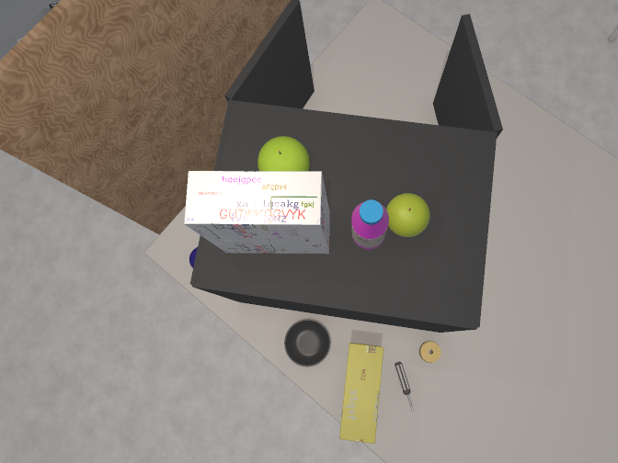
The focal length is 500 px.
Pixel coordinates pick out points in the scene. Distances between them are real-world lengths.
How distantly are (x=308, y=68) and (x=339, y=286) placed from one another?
1.755ft

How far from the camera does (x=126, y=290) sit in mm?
1879

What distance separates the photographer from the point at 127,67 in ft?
3.87

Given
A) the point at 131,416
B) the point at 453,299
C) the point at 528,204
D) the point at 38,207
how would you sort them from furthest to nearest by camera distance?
the point at 38,207 → the point at 131,416 → the point at 528,204 → the point at 453,299

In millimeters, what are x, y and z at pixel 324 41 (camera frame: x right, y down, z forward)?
(63, -770, 2027)

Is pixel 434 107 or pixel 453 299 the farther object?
pixel 434 107

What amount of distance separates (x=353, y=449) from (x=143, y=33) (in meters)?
1.41

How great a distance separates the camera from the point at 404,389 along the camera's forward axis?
1005 mm

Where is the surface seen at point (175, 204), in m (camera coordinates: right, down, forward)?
(-0.476, -0.097, 1.812)

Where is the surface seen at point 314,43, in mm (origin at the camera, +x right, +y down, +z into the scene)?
(22, -762, 2029)

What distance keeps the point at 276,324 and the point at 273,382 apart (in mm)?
766

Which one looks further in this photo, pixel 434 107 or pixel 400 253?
pixel 434 107

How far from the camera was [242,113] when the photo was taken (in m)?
0.83

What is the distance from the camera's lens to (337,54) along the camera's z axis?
1.20m

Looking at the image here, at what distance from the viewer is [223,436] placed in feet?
5.70

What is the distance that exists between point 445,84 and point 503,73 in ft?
3.58

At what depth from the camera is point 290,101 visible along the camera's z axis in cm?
107.5

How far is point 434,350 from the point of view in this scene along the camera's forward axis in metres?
1.01

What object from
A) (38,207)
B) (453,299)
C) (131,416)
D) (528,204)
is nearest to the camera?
(453,299)

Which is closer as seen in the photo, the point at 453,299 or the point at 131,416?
the point at 453,299

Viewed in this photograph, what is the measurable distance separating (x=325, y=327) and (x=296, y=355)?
8.5 cm

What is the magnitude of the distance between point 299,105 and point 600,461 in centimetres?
96.7

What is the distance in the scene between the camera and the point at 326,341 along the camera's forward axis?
3.420ft
